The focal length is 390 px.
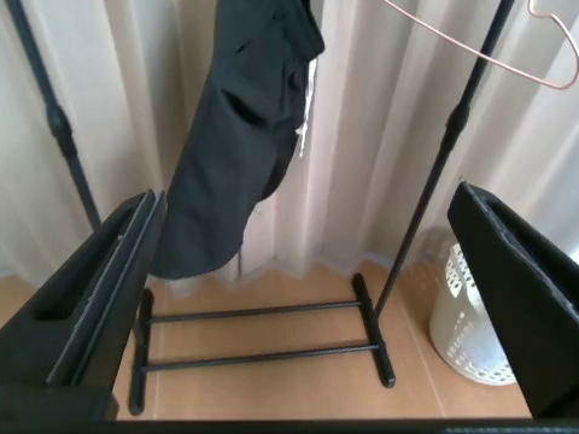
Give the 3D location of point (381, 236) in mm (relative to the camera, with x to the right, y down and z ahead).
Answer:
(342, 74, 1493)

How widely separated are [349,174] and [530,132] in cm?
52.9

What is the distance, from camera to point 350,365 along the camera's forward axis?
4.190 feet

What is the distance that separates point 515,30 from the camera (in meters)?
0.917

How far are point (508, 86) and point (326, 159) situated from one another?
1.680 feet

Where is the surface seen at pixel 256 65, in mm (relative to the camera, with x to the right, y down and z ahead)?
(-45, -202, 524)

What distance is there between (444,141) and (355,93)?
0.308m

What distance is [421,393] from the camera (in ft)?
4.036

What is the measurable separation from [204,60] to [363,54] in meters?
0.379

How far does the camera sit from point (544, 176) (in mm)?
1304

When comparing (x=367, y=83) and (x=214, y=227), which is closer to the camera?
(x=214, y=227)

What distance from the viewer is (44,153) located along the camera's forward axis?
0.989 m

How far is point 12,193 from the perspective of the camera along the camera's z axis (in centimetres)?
108.1

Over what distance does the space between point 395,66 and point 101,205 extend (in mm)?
879

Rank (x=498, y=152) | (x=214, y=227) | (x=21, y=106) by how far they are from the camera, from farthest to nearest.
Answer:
(x=498, y=152), (x=21, y=106), (x=214, y=227)

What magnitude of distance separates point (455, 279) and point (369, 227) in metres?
0.361

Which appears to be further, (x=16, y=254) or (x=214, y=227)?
(x=16, y=254)

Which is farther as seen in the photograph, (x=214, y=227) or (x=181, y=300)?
(x=181, y=300)

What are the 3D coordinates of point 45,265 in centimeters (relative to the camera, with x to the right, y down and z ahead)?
(-84.5, 16.9, 132.9)

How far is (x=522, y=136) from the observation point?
116.0 cm

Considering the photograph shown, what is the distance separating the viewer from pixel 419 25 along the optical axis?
2.814ft

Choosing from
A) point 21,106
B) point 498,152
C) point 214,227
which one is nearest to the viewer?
point 214,227

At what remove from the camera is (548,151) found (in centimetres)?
122.3
